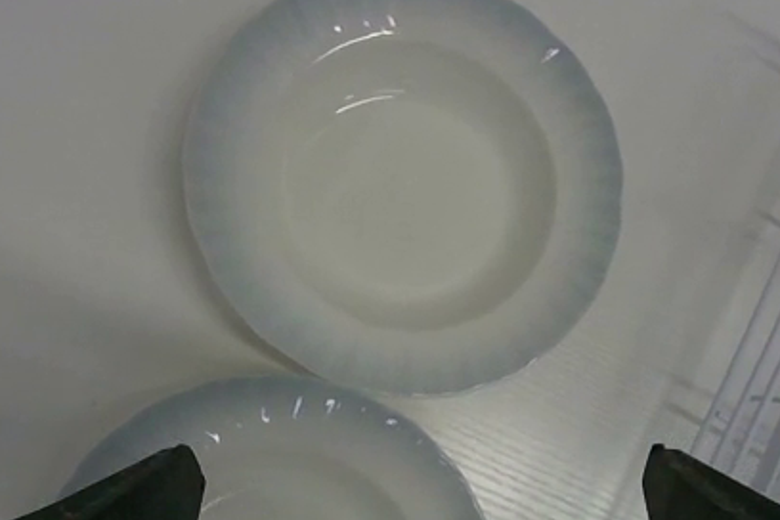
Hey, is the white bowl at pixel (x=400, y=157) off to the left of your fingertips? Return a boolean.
true

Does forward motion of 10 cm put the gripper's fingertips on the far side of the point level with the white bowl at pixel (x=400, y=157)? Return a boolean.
false

